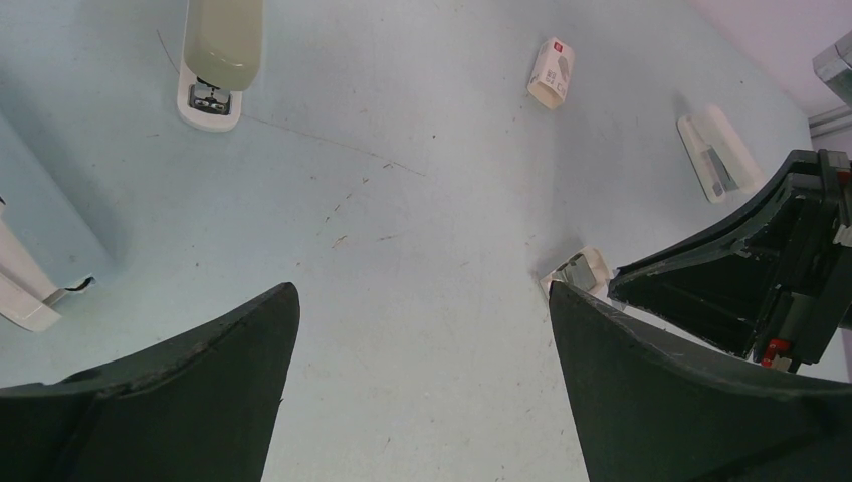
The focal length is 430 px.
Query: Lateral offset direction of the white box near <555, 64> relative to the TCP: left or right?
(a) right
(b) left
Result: a
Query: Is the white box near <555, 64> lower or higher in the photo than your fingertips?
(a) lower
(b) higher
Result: b
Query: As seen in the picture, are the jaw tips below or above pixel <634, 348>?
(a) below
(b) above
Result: b
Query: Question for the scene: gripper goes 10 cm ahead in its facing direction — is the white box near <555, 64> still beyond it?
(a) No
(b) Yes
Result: b
